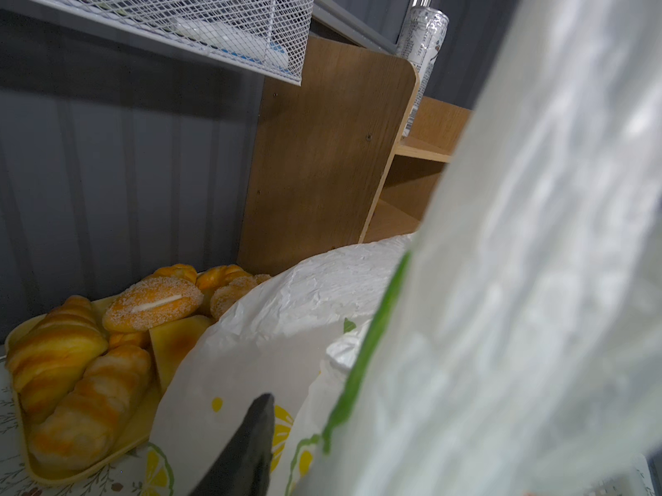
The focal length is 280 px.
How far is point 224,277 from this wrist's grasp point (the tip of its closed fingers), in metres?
0.434

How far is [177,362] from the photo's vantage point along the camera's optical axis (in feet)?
1.077

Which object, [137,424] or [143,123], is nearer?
[137,424]

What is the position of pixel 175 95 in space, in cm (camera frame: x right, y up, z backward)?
(-20.4, 18.8, -37.3)

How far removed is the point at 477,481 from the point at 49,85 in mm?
440

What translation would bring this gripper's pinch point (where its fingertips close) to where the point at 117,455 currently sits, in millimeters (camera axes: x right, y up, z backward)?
(-212, -140, -185)

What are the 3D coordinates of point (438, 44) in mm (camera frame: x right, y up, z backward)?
(143, 254, -366)

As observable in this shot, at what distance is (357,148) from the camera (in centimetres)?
35.7

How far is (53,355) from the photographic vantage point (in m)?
0.306

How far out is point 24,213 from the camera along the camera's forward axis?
12.71 inches

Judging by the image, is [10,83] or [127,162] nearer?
[10,83]

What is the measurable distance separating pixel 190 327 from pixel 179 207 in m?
0.186

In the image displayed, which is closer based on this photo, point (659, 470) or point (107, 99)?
point (107, 99)

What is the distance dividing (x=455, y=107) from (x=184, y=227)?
1.809 ft

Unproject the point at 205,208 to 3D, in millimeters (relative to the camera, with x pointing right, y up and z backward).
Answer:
(-216, 63, -485)

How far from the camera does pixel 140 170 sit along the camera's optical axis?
0.386m

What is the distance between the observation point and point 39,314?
381mm

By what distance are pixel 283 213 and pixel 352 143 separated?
172 mm

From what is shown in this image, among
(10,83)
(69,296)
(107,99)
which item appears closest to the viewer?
(10,83)

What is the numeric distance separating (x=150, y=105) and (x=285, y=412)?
0.398 meters

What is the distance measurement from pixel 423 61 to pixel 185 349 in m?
0.461

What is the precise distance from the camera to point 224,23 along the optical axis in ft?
0.955

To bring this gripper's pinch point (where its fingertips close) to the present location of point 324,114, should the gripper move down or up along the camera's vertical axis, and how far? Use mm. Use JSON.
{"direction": "up", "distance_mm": 222}

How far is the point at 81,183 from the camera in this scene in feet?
1.137

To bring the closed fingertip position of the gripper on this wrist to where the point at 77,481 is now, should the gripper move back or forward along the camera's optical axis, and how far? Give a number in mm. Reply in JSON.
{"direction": "forward", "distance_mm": 170}

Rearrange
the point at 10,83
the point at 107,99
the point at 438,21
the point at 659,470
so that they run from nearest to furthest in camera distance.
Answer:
the point at 10,83 < the point at 107,99 < the point at 438,21 < the point at 659,470

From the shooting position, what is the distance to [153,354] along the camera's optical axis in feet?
1.123
